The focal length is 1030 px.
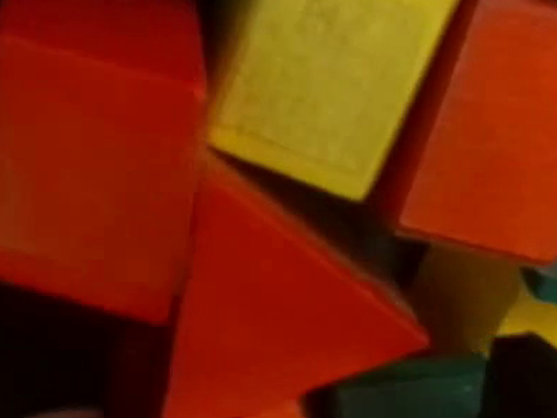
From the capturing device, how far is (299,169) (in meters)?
0.149

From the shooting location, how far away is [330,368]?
0.157 m

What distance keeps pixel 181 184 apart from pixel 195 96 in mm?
13

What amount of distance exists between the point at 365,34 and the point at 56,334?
0.258 ft

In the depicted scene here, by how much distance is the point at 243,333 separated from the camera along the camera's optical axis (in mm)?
152

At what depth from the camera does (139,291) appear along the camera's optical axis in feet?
0.482

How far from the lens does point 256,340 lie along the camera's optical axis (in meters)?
0.152

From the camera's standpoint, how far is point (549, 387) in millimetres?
150

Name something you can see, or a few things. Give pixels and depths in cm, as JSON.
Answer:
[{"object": "red triangular block", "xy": [279, 307], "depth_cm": 15.2}, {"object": "larger red block", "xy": [91, 160], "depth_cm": 14.0}, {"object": "orange-red block", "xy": [524, 122], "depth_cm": 15.0}]

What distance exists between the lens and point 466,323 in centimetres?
18.2

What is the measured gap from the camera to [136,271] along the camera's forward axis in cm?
14.6

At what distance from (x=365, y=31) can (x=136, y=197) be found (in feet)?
0.125

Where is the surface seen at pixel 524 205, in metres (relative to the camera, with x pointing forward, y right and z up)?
(0.154, 0.035, 0.000)

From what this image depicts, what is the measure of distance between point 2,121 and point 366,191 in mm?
53

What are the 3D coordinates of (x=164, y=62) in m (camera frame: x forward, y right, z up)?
(0.139, -0.015, 0.020)
